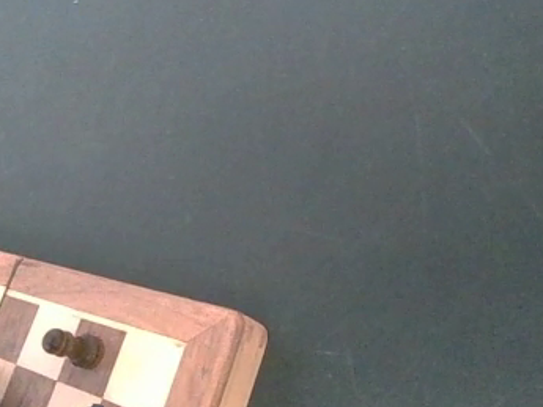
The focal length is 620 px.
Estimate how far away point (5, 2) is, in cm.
49.7
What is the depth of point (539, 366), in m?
0.22
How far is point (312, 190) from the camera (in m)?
0.29
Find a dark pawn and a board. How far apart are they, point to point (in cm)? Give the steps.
Dark pawn: pixel (84, 351), depth ≈ 27.0 cm
Board: pixel (175, 374), depth ≈ 25.6 cm
Gap across the image ≈ 4.3 cm
Depth gap = 27.0 − 25.6 = 1.4 cm
Distance = √(gap across the image² + depth gap²) = √(4.3² + 1.4²) = 4.5 cm
